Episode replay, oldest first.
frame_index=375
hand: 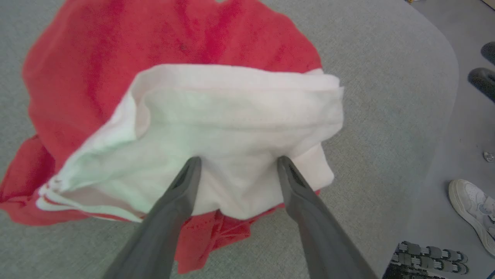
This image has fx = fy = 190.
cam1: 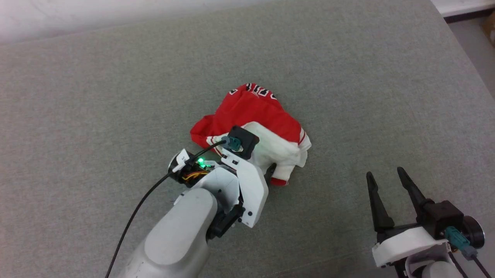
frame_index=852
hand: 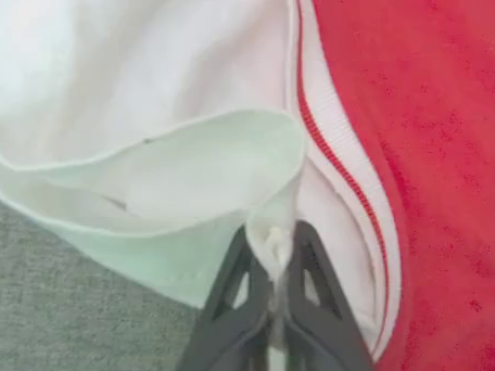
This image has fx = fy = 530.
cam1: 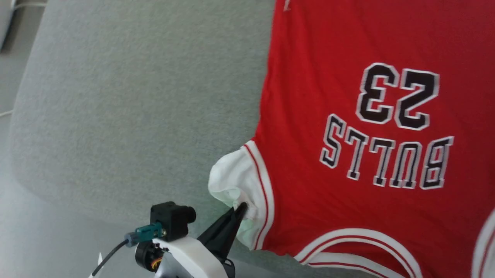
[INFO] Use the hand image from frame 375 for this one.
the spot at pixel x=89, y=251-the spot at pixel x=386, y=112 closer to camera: the spot at pixel x=89, y=251
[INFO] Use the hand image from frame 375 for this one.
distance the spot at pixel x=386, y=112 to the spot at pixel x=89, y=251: 28cm
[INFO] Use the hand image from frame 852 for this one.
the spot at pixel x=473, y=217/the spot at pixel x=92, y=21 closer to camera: the spot at pixel x=92, y=21
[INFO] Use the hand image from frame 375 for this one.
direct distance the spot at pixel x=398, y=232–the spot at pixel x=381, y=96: 15cm
